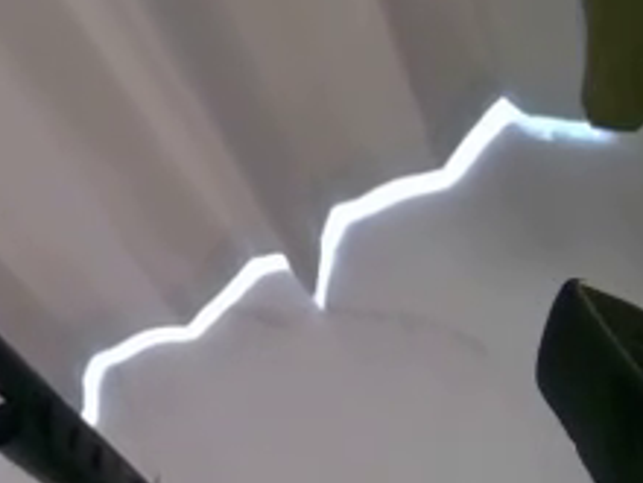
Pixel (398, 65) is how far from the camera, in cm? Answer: Close to 126.3cm.
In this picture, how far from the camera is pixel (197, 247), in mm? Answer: Somewhere near 1328mm.
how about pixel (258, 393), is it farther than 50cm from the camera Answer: yes
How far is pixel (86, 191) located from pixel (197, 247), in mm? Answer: That's roughly 205mm.
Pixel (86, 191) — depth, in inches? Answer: 46.4in.
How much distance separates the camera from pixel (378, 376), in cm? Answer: I'd estimate 125.0cm.
